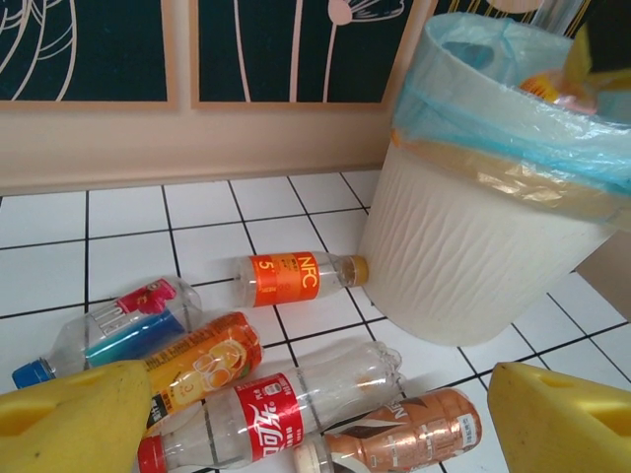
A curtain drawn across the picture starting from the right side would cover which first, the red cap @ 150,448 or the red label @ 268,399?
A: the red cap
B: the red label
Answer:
B
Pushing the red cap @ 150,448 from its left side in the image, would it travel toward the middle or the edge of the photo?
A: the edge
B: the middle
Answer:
B
